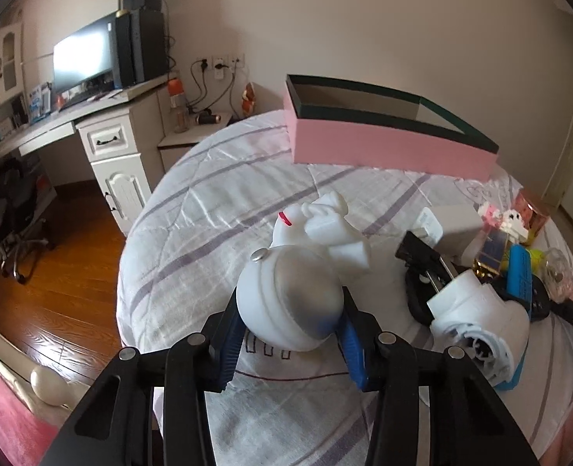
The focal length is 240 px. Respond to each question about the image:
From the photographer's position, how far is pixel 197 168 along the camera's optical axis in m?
0.209

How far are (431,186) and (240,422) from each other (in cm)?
25.5

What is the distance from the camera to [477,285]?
0.245ft

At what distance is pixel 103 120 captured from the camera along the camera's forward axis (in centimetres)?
62.9

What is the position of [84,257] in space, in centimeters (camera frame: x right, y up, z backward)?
(-108.2, -13.1, -94.6)

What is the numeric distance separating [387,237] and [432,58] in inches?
59.36

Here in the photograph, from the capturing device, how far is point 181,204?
0.169m

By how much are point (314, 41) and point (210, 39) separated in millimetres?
528

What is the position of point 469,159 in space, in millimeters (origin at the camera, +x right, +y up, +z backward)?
(226, 90, -222)

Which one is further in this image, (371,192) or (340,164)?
(340,164)

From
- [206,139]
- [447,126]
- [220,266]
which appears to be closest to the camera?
[220,266]

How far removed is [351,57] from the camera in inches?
38.64

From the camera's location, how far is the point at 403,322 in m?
0.110

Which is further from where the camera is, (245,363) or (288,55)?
(288,55)

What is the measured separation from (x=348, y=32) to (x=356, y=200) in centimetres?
124.7

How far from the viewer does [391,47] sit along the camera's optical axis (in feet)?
3.021

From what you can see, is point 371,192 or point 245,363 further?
point 371,192

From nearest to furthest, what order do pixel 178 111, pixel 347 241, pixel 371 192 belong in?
pixel 347 241
pixel 371 192
pixel 178 111

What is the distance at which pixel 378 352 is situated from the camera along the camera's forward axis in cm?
6.9

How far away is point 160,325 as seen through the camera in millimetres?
104

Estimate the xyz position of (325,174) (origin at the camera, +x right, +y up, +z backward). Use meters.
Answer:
(0.035, 0.053, -0.212)

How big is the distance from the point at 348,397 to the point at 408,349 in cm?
3.9

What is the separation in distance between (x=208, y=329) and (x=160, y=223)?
105 mm
